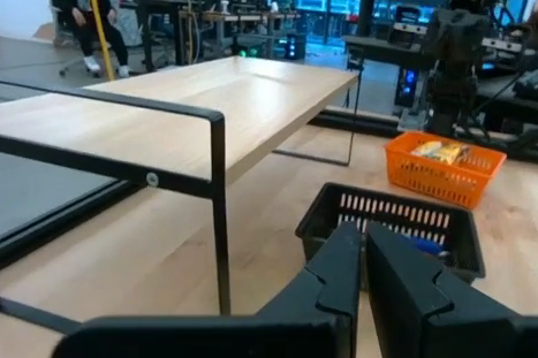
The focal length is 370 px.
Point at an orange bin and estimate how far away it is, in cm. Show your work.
Position in the image: (454, 182)
Opposite edges: (386, 154), (489, 181)
Apparent size = sqrt((489 - 386)^2 + (181 - 154)^2) = 106 px
True size: about 14.3 cm
Distance = focal length * true size / apparent size = 370 * 14.3 / 106 = 49.9 cm
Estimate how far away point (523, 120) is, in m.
0.930
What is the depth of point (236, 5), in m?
3.726
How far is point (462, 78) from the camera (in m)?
0.668
